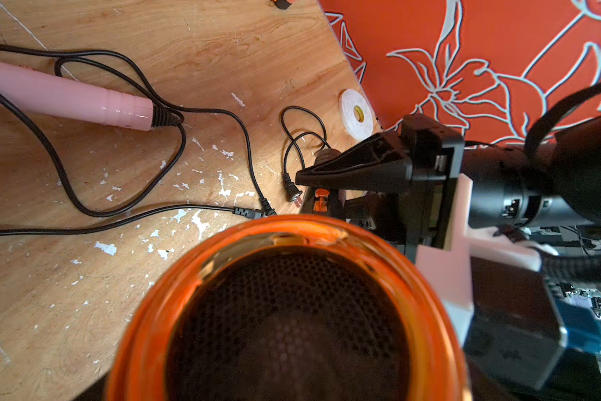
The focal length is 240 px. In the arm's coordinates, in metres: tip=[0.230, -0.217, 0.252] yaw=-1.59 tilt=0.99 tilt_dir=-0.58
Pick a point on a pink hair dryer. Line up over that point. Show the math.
Pink hair dryer: at (42, 93)
Spot straight below the gripper: (294, 316)
Offset right in the image ≈ -0.127 m
Offset up in the image ≈ 0.150 m
Image right, in the arm's axes = (cos(yaw), sin(yaw)) = (cos(-1.59), sin(-1.59)) = (-0.019, -1.000)
Image up, in the arm's axes = (-sin(yaw), cos(yaw)) = (1.000, -0.019)
Move = offset right × image right + offset up × image up = -0.127 × (-0.019, -1.000) + 0.150 × (1.000, -0.019) = (0.152, 0.124) m
Goal = tip + move = (0.230, -0.217) + (0.152, 0.124) = (0.382, -0.093) m
Distance to move = √(0.152² + 0.124²) = 0.196 m
Lined up to begin with (within 0.02 m)? 0.196 ≥ 0.02, so no
